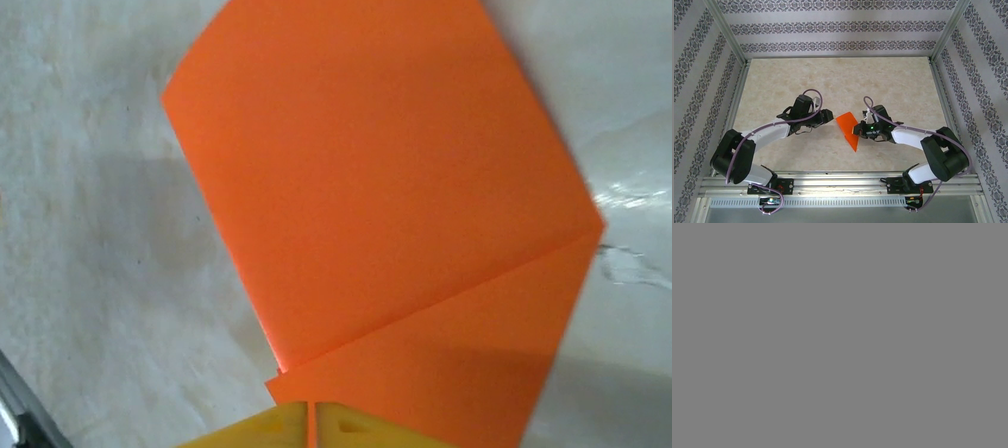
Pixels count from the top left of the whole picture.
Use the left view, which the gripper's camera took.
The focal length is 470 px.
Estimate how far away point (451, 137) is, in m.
0.108
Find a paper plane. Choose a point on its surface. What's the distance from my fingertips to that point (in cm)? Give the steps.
Where the fingertips would meet: pixel (312, 425), depth ≈ 9.3 cm
Paper plane: pixel (393, 196), depth ≈ 11.7 cm
Ahead = object depth − fingertip depth = 11.7 − 9.3 = 2.4 cm
Right of the fingertips ≈ 2.0 cm
Down from the fingertips ≈ -4.8 cm
Total distance = √(ahead² + right² + down²) = √(2.4² + 2.0² + (-4.8)²) = 5.7 cm
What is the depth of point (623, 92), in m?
0.091
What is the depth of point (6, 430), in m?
0.588
